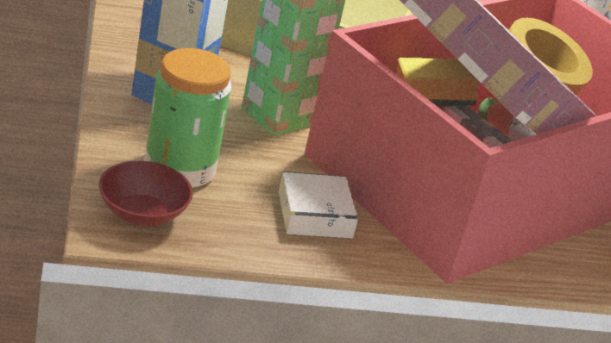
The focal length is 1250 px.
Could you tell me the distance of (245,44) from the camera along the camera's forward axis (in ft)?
5.430

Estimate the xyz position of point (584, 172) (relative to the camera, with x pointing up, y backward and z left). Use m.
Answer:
(-0.001, -1.387, -0.312)

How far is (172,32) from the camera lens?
1.453 metres

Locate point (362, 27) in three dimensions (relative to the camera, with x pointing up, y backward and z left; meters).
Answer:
(0.165, -1.418, -0.065)

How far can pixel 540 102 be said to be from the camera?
1.262 metres

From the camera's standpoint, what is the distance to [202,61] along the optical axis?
1346 mm

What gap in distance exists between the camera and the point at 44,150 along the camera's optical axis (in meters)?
2.574

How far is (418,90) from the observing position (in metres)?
1.424

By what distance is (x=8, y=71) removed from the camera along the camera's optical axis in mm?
2791

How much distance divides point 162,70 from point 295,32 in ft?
0.599

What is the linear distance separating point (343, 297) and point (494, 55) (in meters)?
0.449

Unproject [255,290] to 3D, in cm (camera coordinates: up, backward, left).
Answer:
(-8.8, -91.3, 3.6)

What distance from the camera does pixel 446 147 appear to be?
129.1cm

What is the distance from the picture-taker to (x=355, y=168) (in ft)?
4.660
